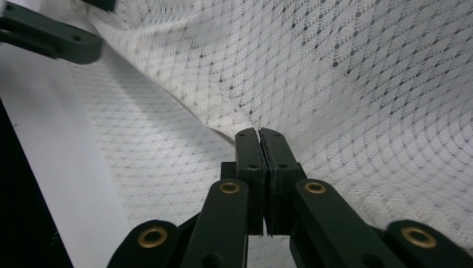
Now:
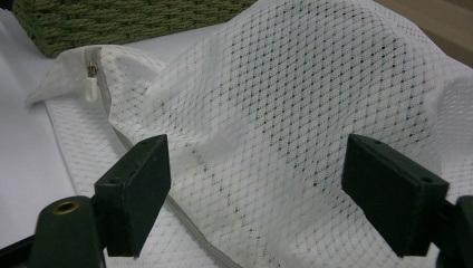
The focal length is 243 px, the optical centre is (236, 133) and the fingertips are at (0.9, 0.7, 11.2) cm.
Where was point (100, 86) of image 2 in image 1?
out of view
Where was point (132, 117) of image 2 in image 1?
[120, 19]
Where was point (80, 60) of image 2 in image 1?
out of view
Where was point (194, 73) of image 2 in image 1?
out of view
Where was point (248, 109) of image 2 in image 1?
out of view
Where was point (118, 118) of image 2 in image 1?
[102, 19]
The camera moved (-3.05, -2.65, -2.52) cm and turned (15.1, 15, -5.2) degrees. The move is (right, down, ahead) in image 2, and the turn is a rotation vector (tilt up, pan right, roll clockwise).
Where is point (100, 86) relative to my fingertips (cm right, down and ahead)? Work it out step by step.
Match in image 1: out of view, so can't triangulate
Depth ≈ 17.8 cm
Right of the camera = (x − centre x) × depth ÷ focal length = (100 − 236) × 17.8 ÷ 243 = -10.0 cm
Down from the camera = (y − centre y) × depth ÷ focal length = (86 − 133) × 17.8 ÷ 243 = -3.4 cm
From the fingertips = (right, down, depth) − fingertips = (-10.0, -3.4, 17.8) − (0.9, 0.7, 11.2) = (-10.9, -4.1, 6.6) cm
Between the fingers? no
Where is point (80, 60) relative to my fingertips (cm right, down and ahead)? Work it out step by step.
Match in image 1: out of view, so can't triangulate
Depth ≈ 18.2 cm
Right of the camera = (x − centre x) × depth ÷ focal length = (80 − 236) × 18.2 ÷ 243 = -11.7 cm
Down from the camera = (y − centre y) × depth ÷ focal length = (60 − 133) × 18.2 ÷ 243 = -5.5 cm
From the fingertips = (right, down, depth) − fingertips = (-11.7, -5.5, 18.2) − (0.9, 0.7, 11.2) = (-12.6, -6.2, 7.0) cm
Between the fingers? no
